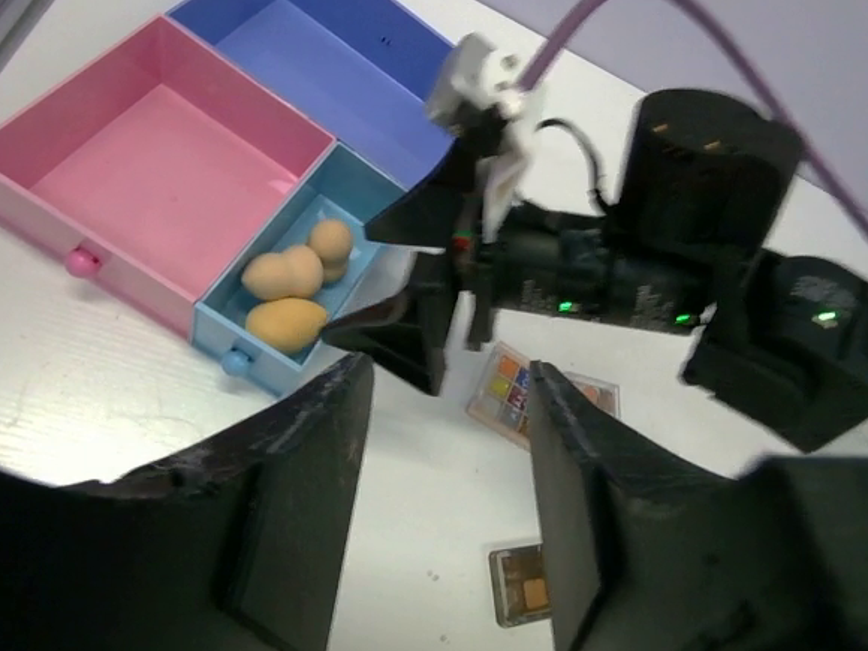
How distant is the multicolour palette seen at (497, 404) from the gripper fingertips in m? Approximately 0.349 m
